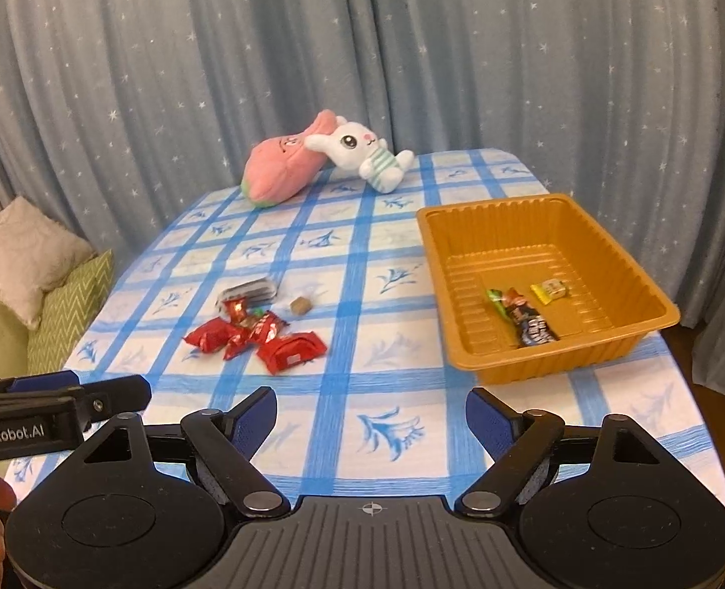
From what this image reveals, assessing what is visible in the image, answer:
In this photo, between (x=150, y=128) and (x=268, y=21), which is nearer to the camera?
(x=268, y=21)

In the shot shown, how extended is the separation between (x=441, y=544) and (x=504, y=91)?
3.171 feet

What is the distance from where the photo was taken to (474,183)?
2.134 ft

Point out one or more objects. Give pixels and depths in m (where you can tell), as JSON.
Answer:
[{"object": "table", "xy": [398, 438], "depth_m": 0.288}, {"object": "small brown sweet", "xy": [300, 304], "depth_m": 0.442}, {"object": "orange tray", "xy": [622, 348]}, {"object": "dark packet", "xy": [250, 289], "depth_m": 0.469}]

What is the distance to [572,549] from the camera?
0.040 m

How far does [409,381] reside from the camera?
0.334 metres

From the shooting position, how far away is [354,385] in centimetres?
34.2

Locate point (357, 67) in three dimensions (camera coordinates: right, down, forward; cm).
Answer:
(-1.3, -51.9, 74.5)

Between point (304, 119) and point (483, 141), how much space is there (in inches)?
18.46

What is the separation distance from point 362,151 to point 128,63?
30.07 inches

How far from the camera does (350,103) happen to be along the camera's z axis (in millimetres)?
779

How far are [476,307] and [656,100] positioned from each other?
0.926 meters

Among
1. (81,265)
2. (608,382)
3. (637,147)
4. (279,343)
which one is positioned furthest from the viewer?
(81,265)

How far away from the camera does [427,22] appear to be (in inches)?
25.93

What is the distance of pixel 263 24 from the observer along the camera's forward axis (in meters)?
0.724

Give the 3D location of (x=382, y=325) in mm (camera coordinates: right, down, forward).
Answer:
(21, 33, 400)

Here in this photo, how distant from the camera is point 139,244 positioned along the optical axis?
3.691 feet

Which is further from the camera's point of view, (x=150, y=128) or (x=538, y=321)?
(x=150, y=128)
